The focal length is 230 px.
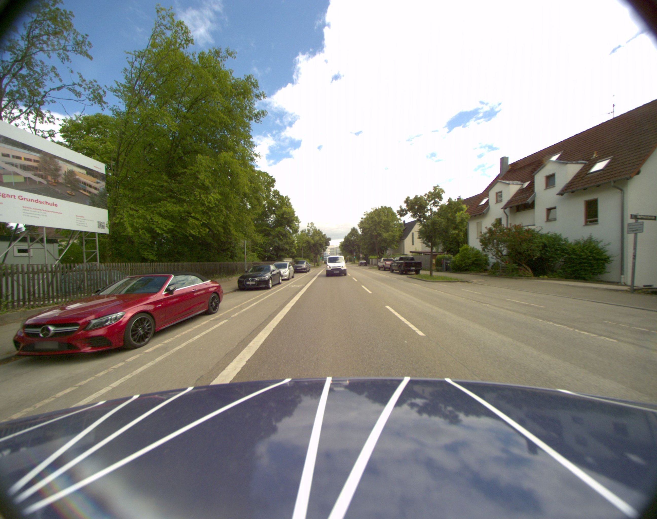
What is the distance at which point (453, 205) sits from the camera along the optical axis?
52.3 feet

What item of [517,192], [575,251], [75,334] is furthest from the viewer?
[517,192]

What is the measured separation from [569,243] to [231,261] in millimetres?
24255

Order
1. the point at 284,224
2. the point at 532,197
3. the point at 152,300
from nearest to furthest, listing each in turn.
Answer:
the point at 152,300
the point at 532,197
the point at 284,224

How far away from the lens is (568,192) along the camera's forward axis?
49.7 feet

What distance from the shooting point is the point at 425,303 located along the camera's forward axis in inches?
337

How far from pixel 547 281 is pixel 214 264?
21421 mm

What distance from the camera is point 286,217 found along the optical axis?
37.2 m

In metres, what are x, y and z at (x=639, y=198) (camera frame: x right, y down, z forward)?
(17.62, -3.59, 13.12)

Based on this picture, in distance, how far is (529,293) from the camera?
10871mm

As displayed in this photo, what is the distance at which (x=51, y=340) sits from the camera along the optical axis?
3.67 metres

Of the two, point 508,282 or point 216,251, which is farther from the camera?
point 216,251

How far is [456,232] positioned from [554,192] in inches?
282

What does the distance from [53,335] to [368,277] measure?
18.9m

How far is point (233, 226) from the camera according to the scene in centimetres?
1517

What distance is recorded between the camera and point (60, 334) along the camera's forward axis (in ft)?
12.2

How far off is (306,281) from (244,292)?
5.93 m

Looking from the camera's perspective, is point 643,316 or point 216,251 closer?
point 643,316

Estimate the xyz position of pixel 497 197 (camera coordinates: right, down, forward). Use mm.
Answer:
(15571, -6005, 21452)

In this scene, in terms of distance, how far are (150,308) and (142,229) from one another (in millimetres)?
9760

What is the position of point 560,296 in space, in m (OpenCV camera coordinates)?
(9.69, 1.42, 9.67)

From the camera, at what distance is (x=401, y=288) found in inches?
514
